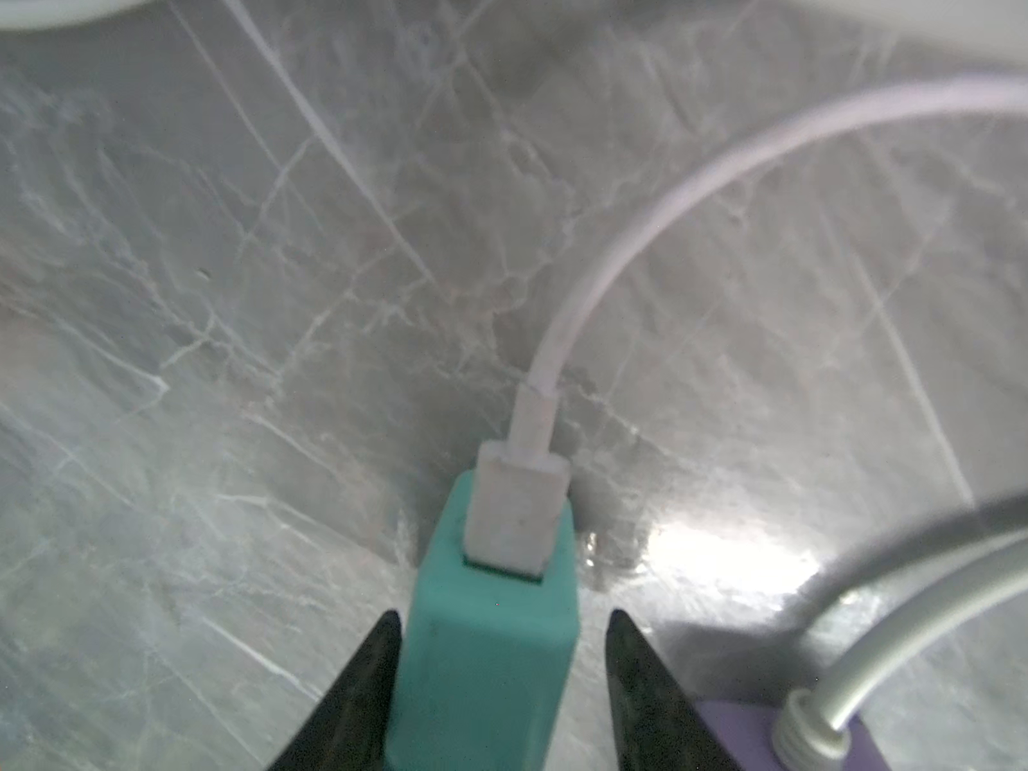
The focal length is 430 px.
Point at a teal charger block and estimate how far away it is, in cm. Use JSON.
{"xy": [490, 638], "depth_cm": 6.6}
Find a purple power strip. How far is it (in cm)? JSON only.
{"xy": [739, 724], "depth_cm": 10.3}
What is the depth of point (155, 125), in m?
0.09
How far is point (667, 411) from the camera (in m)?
0.09
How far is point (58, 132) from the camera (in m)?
0.09
